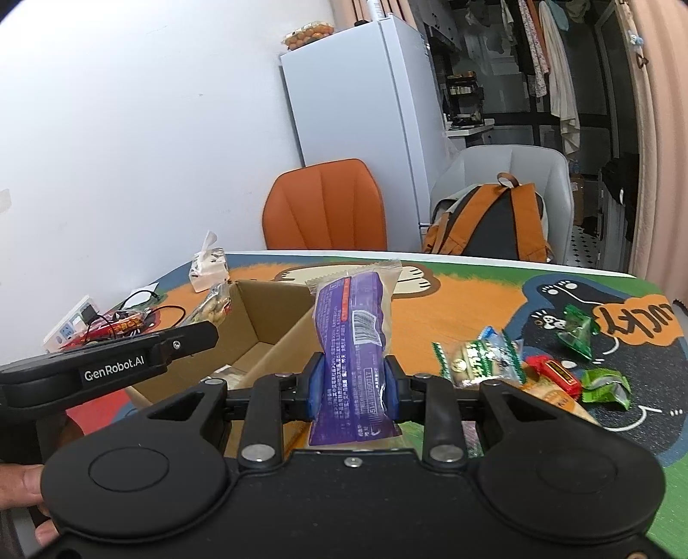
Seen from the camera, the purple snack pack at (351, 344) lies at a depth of 5.4 inches.
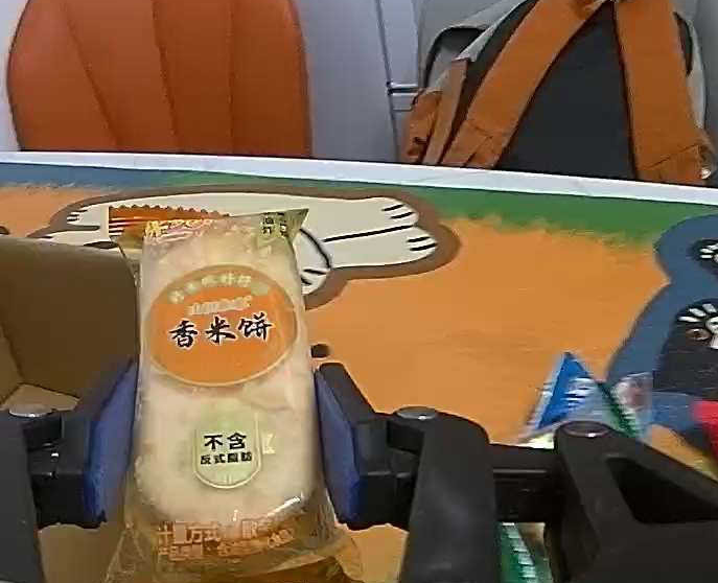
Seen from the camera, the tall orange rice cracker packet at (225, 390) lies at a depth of 5.2 inches.
